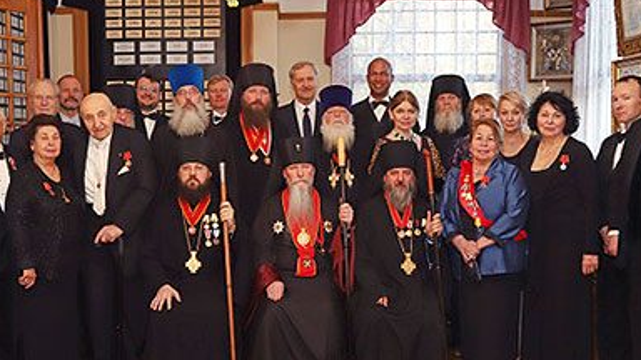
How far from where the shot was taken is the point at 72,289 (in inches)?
196

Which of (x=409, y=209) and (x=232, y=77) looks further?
(x=232, y=77)

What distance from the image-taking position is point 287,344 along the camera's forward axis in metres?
4.66

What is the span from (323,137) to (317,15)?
3540 millimetres

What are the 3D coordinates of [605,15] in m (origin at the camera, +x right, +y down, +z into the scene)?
(2.43, -1.40, 7.77)

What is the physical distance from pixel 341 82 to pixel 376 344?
4225mm

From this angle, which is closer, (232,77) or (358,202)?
(358,202)

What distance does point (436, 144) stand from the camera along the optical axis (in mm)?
5908

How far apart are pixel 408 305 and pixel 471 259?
1.45 feet

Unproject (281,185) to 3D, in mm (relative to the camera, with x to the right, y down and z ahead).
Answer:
(-219, 33, 4944)

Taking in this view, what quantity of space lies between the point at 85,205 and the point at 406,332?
1.96 metres

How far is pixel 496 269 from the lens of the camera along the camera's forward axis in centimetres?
493

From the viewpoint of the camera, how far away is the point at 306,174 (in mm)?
4768

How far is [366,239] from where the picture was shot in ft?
16.3

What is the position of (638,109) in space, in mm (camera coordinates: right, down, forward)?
(1711, -380, 4885)

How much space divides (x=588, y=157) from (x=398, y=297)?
1.28m

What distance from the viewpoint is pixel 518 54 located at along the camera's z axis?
8.49 metres

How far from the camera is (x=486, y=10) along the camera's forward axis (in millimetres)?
8627

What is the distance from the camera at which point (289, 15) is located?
861 cm

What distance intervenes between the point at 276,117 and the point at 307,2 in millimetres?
3248

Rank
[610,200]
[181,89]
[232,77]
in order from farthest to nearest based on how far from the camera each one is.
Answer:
[232,77]
[181,89]
[610,200]

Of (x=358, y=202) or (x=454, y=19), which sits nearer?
(x=358, y=202)

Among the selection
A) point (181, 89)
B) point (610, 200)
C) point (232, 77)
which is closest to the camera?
point (610, 200)
